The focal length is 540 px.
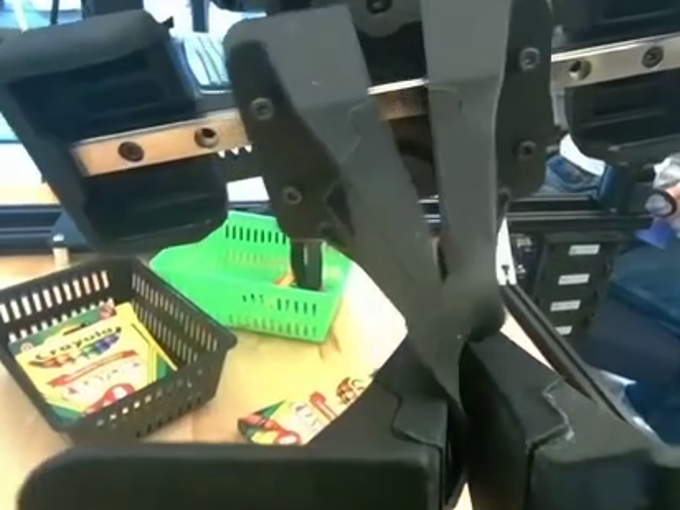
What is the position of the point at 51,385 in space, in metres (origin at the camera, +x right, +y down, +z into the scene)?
(-0.181, 0.083, 0.360)

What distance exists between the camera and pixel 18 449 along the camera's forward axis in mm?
346

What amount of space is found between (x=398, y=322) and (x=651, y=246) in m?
0.758

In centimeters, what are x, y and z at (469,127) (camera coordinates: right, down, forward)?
(2.5, -2.4, 10.0)

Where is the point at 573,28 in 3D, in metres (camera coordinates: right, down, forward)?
(0.064, -0.062, 0.139)

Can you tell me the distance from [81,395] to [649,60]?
356 millimetres

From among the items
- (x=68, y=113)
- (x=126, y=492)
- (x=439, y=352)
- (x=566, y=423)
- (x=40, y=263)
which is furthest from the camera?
(x=40, y=263)

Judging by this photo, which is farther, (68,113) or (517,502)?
(68,113)

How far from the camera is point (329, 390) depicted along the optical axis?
38.6 centimetres

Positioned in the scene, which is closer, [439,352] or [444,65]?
[439,352]

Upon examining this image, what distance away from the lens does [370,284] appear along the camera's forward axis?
1.730 feet

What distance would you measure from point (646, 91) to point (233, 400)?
327 mm

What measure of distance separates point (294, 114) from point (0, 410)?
0.359 metres

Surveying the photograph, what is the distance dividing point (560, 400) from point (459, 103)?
0.203ft

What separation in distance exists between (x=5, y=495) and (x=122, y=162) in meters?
0.266

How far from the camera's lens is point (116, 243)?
0.160 metres

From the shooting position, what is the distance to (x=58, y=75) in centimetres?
13.4

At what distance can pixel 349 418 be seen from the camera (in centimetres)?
6.5

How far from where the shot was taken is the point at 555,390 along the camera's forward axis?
0.226 feet

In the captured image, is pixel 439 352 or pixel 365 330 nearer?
pixel 439 352

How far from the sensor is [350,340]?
17.75 inches

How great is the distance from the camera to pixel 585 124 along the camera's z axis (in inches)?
6.13

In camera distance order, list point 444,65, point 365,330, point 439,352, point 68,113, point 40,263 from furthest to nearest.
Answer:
point 40,263
point 365,330
point 68,113
point 444,65
point 439,352
